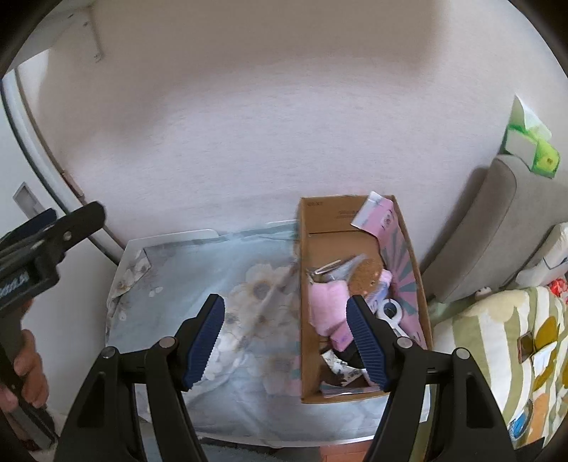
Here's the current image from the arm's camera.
- Camera distance of the white clip at (391, 312)?
- 0.285 m
- Find the distance between the brown plush toy at (369, 271) and the camera.
- 0.301 m
- How far away from the viewer does pixel (396, 197) sit?
- 0.379 m
- Does the gap between the lens and pixel (450, 129) exceed 0.11 m?
- yep
- So how far away from us is pixel (340, 382) in this picture?
- 0.253 m
- What's the depth to pixel (430, 157)?
- 0.304 m
- distance from camera to pixel (376, 348)?
- 0.075 m
- What's the distance to pixel (358, 117) from the camera position?
- 0.268 m
